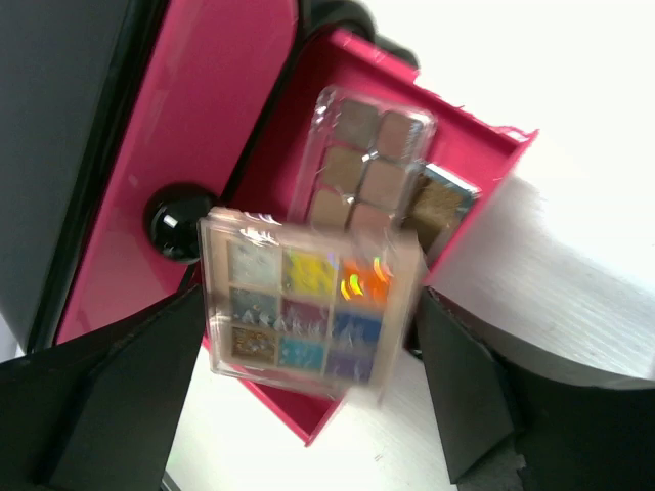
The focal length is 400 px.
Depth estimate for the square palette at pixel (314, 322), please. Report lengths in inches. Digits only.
5.6
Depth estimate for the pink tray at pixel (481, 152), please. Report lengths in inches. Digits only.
6.3
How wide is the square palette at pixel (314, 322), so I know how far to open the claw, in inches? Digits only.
2.8
